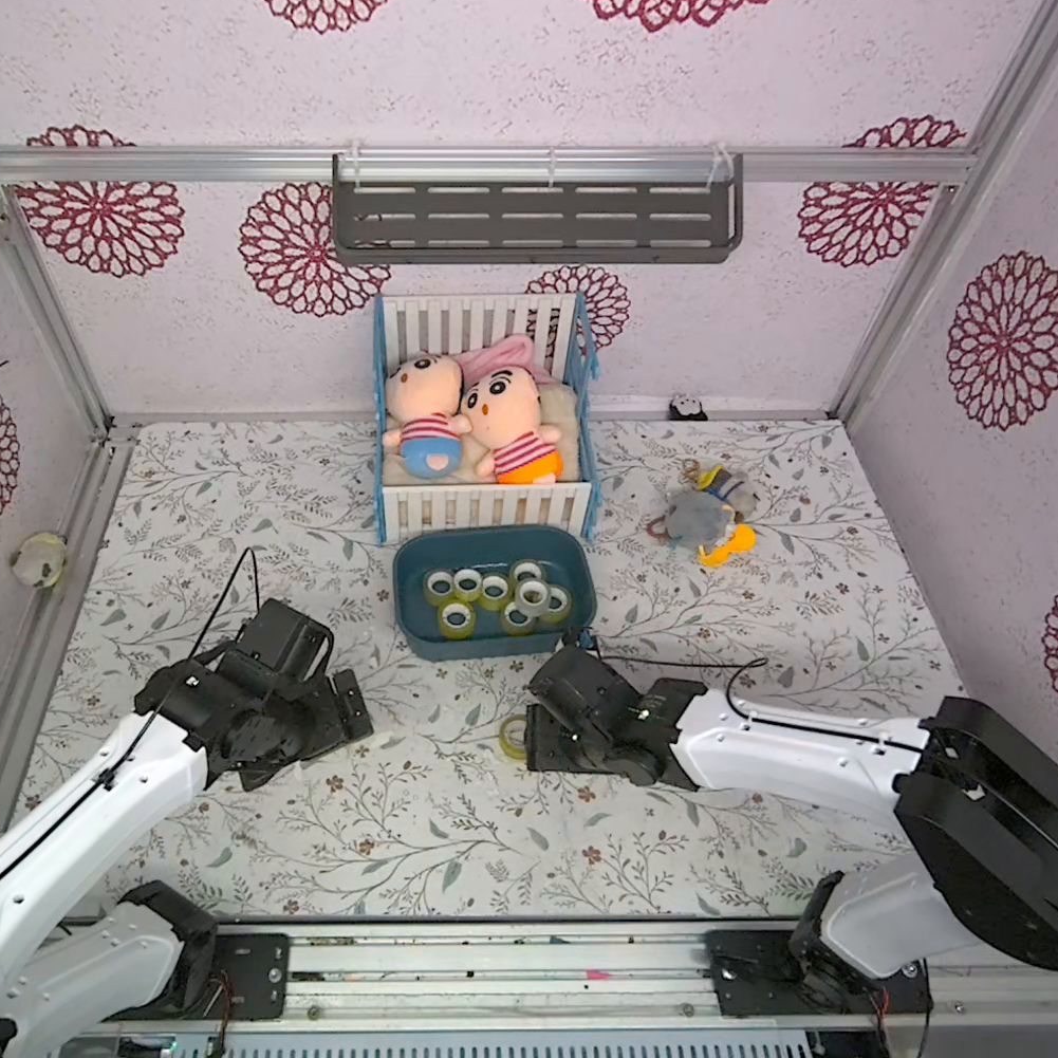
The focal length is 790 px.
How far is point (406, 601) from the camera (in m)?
1.023
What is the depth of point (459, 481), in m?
1.084
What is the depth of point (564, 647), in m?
0.723
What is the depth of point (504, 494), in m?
1.029
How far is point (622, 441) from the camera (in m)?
1.218
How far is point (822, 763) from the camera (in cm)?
51.6
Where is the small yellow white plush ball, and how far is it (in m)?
(41, 557), 1.047 m
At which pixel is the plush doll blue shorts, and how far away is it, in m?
(425, 400), 1.082 m
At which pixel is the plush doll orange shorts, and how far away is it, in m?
(502, 413), 1.042 m
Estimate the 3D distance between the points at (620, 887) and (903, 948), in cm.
28.5
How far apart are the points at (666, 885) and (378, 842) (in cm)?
30.2
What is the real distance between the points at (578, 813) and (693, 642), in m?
0.271
